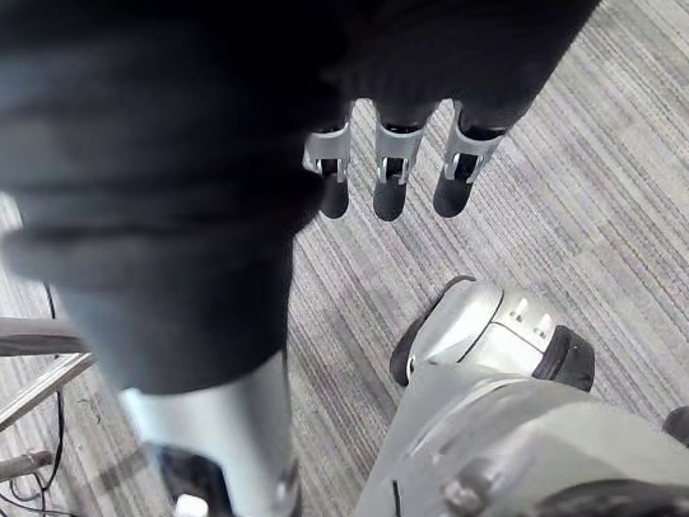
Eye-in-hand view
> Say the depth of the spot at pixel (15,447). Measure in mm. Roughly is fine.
The distance from the camera to the spot at pixel (15,447) comes out to 654 mm.
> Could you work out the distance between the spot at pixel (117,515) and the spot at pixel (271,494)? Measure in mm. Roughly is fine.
A string stretched from the spot at pixel (117,515) to the spot at pixel (271,494) would measure 735 mm.
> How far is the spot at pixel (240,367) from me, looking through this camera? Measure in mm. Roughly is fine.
The spot at pixel (240,367) appears at a camera distance of 66 mm.
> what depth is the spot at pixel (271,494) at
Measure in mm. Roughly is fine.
The range from the camera to the spot at pixel (271,494) is 79 mm.
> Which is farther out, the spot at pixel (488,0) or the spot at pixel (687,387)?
Between the spot at pixel (687,387) and the spot at pixel (488,0), the one that lies farther from the camera is the spot at pixel (687,387).
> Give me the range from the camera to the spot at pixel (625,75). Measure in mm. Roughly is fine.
The range from the camera to the spot at pixel (625,75) is 551 mm.
